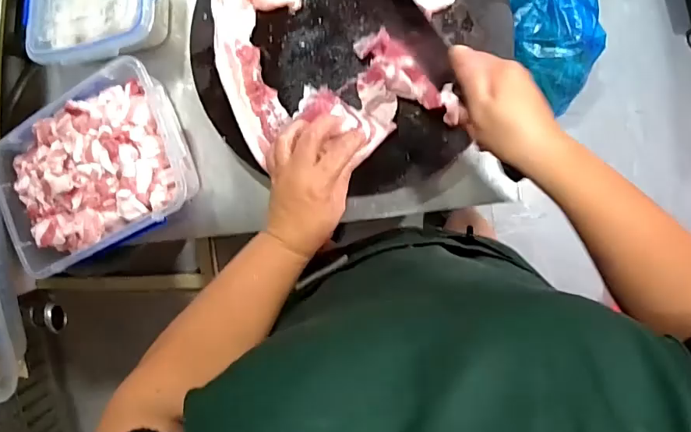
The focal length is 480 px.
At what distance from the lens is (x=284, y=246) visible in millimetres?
433

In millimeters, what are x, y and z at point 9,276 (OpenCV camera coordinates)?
(-432, 82, 503)

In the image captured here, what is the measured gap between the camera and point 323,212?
442 millimetres

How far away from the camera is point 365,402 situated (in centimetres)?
20.4

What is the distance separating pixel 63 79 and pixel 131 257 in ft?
2.780

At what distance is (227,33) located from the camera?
460 millimetres

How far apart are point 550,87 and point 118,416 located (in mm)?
1049

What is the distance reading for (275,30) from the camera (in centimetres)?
48.2

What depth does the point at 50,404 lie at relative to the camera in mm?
1328

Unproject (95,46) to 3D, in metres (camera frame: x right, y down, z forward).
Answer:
(-0.280, -0.184, 0.457)

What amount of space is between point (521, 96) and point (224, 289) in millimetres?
284

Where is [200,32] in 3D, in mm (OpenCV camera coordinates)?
(-160, -198, 480)

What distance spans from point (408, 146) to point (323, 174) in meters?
0.109

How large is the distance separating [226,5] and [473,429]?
0.450 m

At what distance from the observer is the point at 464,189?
1.714 ft

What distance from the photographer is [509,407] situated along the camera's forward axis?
189mm

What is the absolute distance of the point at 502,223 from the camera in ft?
3.891
